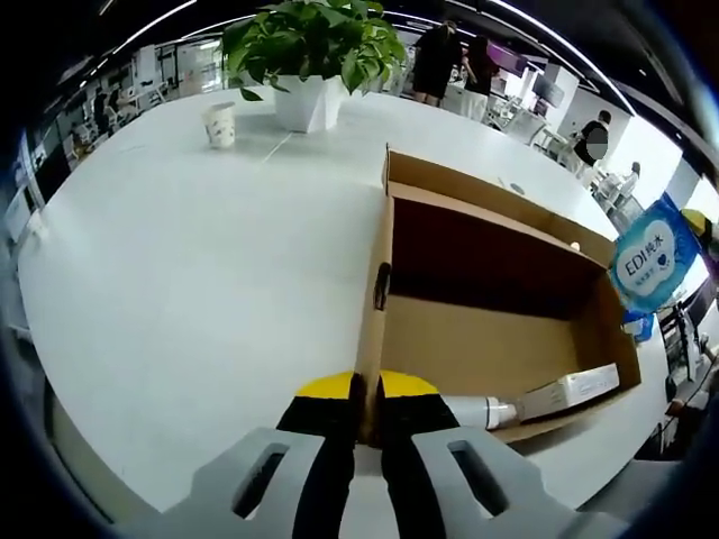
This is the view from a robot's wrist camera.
| the white tube at [479, 402] / the paper cup at [219, 124] distance (inches) | 20.9 |
| point-to-point distance the open cardboard shoe box at [483, 338]–the white table at [190, 293] (inches) | 11.2 |
| depth reading for the white table at [190, 293] (inches) | 7.2 |
| measured depth of the white tube at [479, 402] (inches) | 5.2 |
